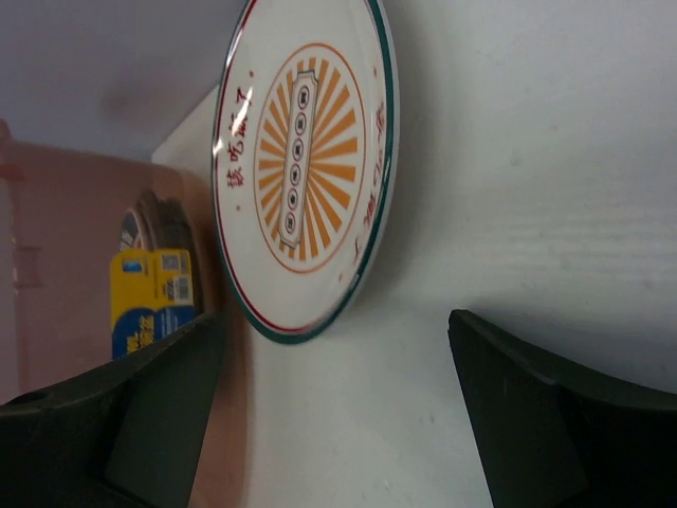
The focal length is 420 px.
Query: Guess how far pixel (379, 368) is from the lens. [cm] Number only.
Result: 19.0
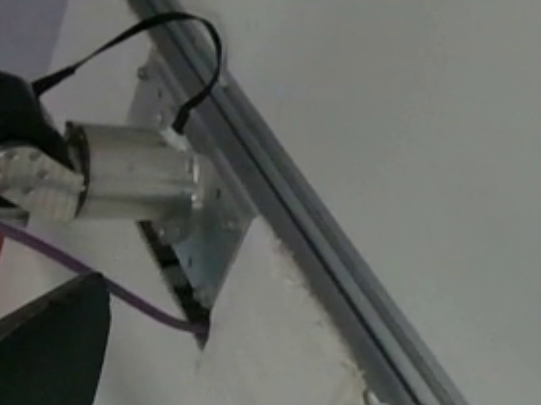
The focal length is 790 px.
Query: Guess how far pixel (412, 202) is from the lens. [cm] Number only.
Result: 37.6
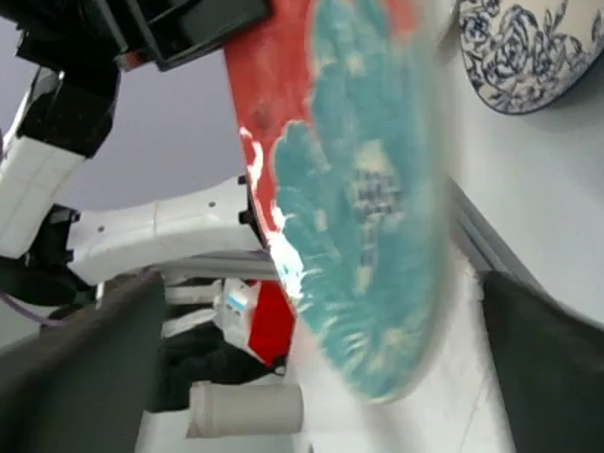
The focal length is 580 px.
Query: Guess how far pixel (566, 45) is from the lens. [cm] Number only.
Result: 36.9
